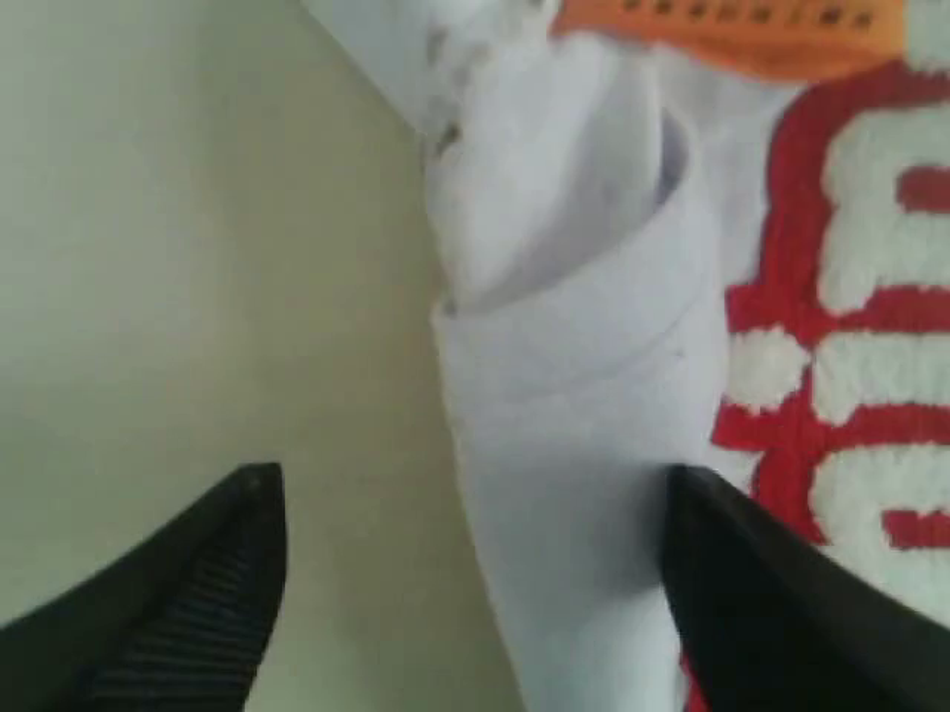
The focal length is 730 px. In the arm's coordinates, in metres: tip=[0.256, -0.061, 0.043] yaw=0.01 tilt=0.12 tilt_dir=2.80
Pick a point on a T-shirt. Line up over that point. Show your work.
T-shirt: pixel (581, 386)
Where the gripper would land: (483, 509)
Gap right in the image ≈ 0.015 m
Gap up in the image ≈ 0.022 m
Image right, in the arm's axes = (cos(yaw), sin(yaw)) = (cos(0.01), sin(0.01)) = (1.000, 0.010)
Image up, in the arm's axes = (-sin(yaw), cos(yaw)) = (-0.010, 1.000)
Move = gap right · image right + gap up · image up = 0.015 · (1.000, 0.010) + 0.022 · (-0.010, 1.000) = (0.015, 0.022) m
Target = tip + move = (0.256, -0.061) + (0.015, 0.022) = (0.271, -0.039) m
Distance to move = √(0.015² + 0.022²) = 0.027 m
Lined up to begin with (within 0.02 m)? 0.027 ≥ 0.02, so no
